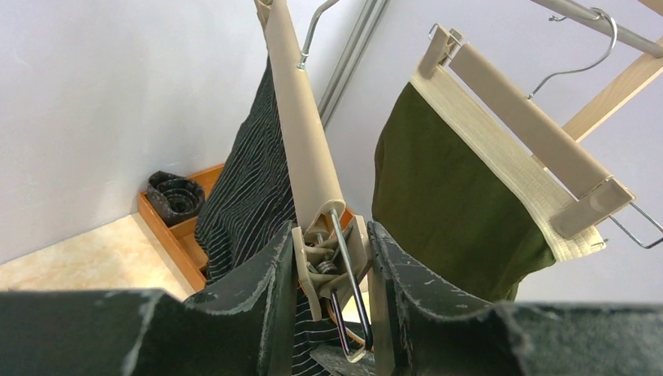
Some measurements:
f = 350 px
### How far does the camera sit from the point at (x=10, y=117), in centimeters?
38.0 cm

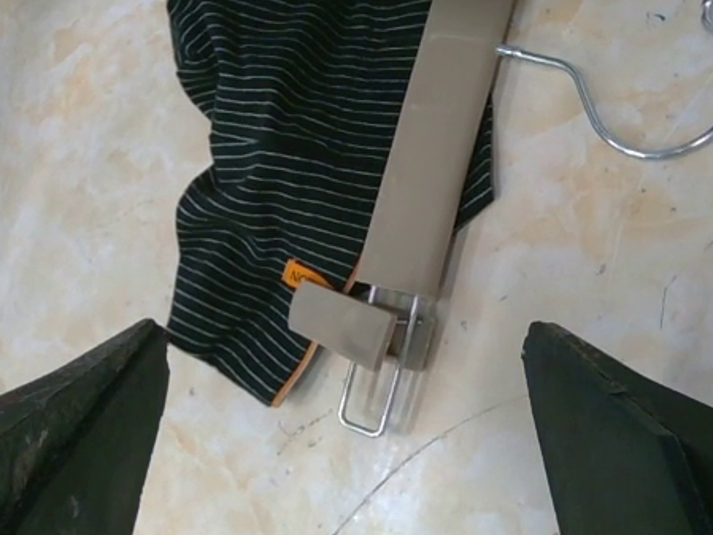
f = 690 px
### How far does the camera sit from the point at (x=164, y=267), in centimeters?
34.5 cm

